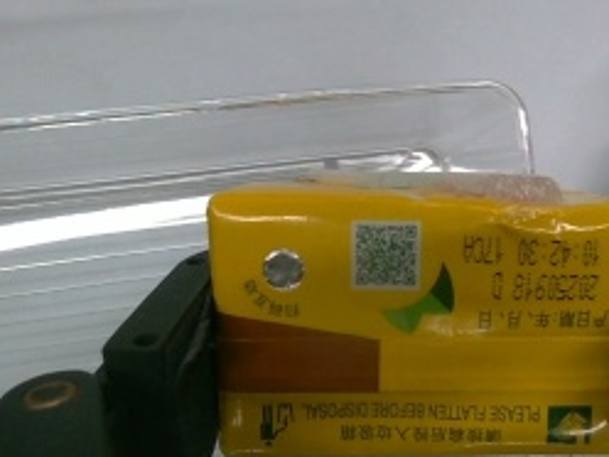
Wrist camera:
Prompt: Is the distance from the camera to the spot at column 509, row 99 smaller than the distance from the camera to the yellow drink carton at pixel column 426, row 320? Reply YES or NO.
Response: NO

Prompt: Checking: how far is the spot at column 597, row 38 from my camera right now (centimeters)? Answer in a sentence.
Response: The estimated depth of the spot at column 597, row 38 from the camera is 23 centimeters.

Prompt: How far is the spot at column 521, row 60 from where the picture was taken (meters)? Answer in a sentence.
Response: The range from the camera to the spot at column 521, row 60 is 0.23 meters.

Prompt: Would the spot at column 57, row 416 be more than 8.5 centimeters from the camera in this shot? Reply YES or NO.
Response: NO

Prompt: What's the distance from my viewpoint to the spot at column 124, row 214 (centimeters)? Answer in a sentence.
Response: Measured from the camera, the spot at column 124, row 214 is 22 centimeters away.

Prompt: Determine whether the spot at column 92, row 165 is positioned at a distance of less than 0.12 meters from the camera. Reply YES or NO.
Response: NO

